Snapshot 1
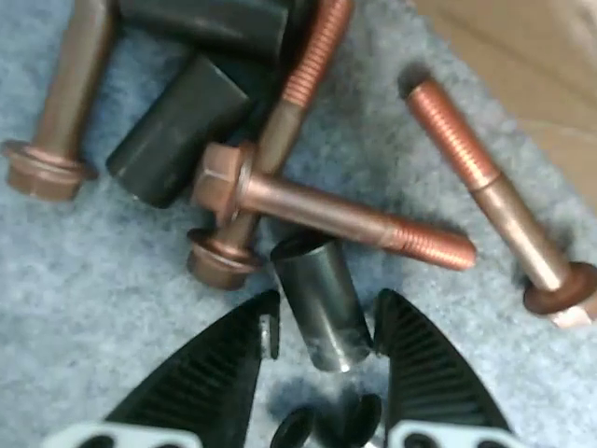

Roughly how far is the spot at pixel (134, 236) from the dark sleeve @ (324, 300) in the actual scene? 5.4cm
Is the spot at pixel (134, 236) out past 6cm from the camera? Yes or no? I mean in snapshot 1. yes
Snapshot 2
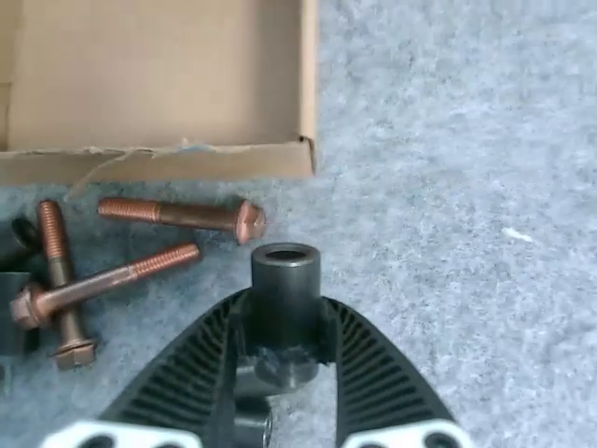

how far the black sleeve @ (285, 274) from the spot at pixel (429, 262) 9.8cm
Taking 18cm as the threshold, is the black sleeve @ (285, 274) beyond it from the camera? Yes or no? no
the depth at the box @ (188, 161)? 16.0cm
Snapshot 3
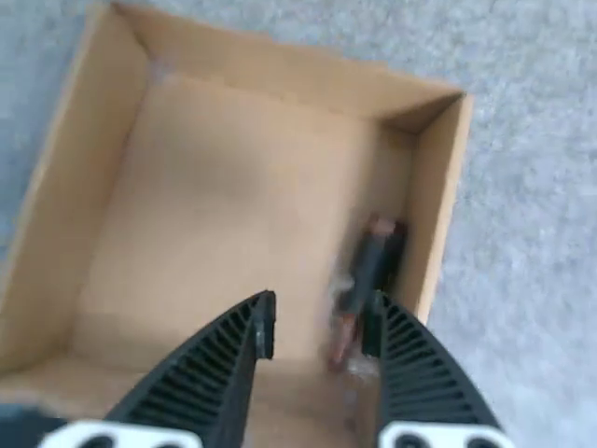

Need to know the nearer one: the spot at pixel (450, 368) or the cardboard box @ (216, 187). the spot at pixel (450, 368)
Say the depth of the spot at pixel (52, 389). 16.1cm
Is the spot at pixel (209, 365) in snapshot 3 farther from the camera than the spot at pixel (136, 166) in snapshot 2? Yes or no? no
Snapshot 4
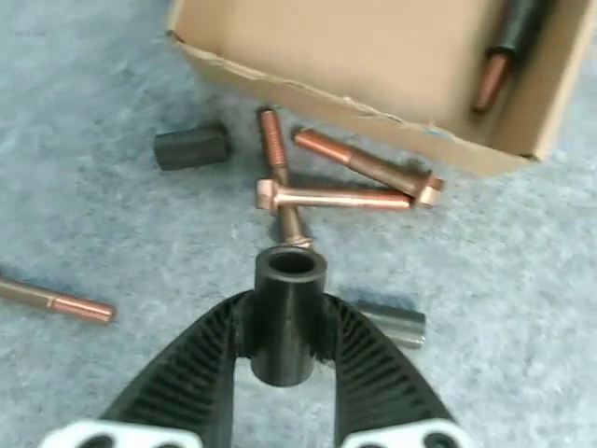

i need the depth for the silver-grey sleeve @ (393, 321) 19.9cm
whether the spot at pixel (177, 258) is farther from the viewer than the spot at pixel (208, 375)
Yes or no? yes
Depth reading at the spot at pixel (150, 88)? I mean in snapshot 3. 21.2cm
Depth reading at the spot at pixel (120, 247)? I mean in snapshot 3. 20.5cm
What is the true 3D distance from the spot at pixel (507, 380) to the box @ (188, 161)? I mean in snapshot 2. 16.0cm
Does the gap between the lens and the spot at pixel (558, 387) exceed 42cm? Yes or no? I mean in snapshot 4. no
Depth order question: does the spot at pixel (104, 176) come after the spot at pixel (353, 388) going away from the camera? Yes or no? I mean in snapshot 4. yes
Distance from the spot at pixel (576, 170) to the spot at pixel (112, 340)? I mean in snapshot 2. 22.3cm
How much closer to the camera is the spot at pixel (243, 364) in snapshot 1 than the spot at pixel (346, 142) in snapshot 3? 12.0cm
